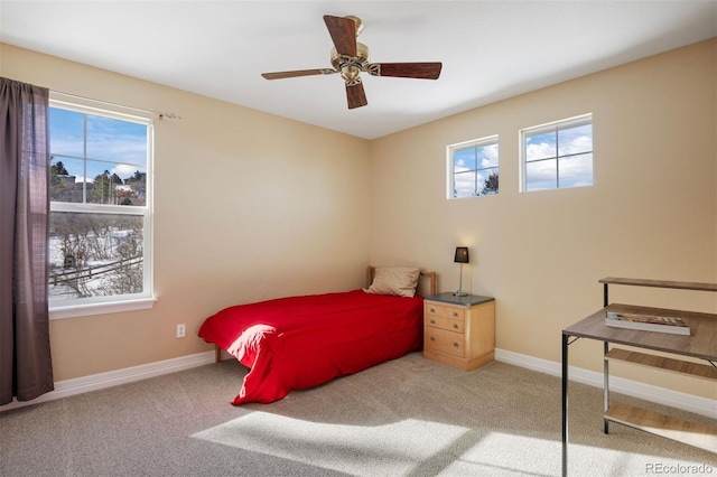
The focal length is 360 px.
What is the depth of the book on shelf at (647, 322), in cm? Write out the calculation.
Opposite edges: (605, 318), (689, 327)
Actual span ≈ 38.0 cm
Apparent span = sqrt((689 - 605)^2 + (327 - 318)^2) = 84 px
Distance = focal length * actual span / apparent span = 360 * 38.0 / 84 = 162.9 cm
